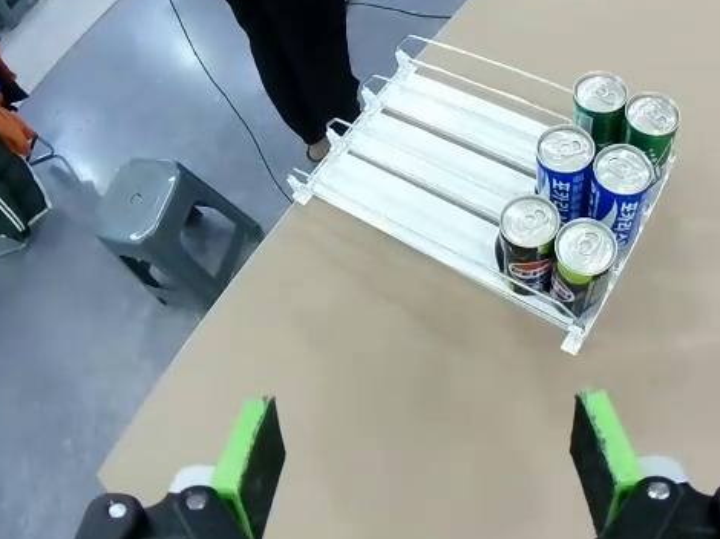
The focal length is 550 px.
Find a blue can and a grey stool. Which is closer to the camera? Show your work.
Blue can: pixel (567, 149), depth ≈ 46.6 cm
Grey stool: pixel (155, 198), depth ≈ 133.8 cm
Comparison: 46.6 < 133.8
Answer: blue can
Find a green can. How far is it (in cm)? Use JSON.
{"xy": [601, 91], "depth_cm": 48.7}
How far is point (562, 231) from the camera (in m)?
0.447
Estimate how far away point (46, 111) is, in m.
2.354
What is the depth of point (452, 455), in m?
0.498
